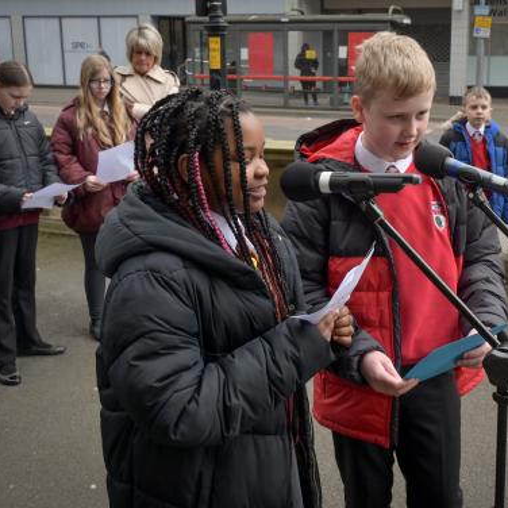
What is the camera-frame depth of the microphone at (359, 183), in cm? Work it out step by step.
Edge pixels: (279, 180), (421, 180)
True size parallel to the image plane ≈ 34.9 cm
Size in pixels = 421 − 279 = 142 px
Focal length ≈ 750 px
Depth = focal length × true size / size in pixels = 750 × 34.9 / 142 = 184.3 cm
